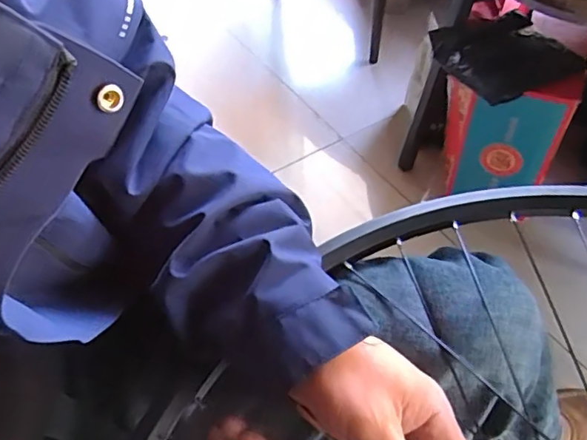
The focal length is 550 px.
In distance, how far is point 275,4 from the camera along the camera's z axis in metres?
1.727

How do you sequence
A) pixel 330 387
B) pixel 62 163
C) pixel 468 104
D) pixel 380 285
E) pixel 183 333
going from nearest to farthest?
pixel 62 163 < pixel 330 387 < pixel 183 333 < pixel 380 285 < pixel 468 104

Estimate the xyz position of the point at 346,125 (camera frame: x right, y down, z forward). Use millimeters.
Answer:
(148, -261, 1502)

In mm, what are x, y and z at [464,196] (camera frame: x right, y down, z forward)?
(134, -18, 418)

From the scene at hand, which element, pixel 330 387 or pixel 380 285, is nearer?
pixel 330 387

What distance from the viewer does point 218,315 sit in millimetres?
331

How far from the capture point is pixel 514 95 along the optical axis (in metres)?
0.790

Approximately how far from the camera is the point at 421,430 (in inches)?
12.23

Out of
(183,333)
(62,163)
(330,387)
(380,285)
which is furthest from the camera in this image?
(380,285)

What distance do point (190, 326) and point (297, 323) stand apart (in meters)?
0.078

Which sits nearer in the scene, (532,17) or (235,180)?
(235,180)

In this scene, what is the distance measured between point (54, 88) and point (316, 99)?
1.380 meters

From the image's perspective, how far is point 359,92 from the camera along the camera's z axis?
144.7 cm

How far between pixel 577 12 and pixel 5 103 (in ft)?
2.582

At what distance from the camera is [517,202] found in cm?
41.1

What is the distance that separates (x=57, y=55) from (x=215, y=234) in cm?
17.8

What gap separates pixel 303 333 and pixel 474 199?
0.641 feet

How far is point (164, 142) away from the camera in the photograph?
37.8 centimetres

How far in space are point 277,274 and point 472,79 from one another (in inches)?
24.88

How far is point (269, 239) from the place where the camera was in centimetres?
33.6

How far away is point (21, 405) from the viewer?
332 millimetres

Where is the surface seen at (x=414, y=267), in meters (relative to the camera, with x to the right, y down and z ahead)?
(0.089, 0.034, 0.394)

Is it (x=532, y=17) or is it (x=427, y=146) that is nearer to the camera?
(x=532, y=17)
